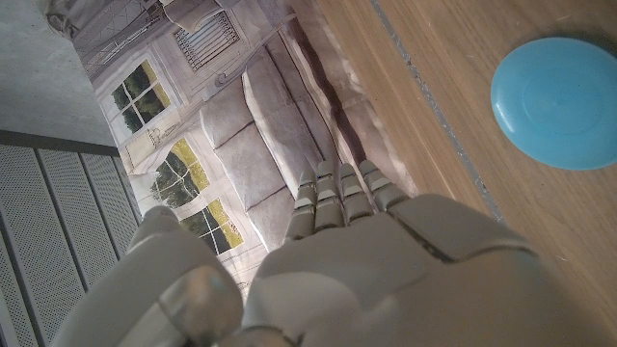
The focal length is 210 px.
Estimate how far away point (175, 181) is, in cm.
71.3
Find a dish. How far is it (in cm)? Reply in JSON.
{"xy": [558, 101], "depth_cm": 16.4}
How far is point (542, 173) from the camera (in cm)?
20.9
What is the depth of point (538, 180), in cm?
21.6
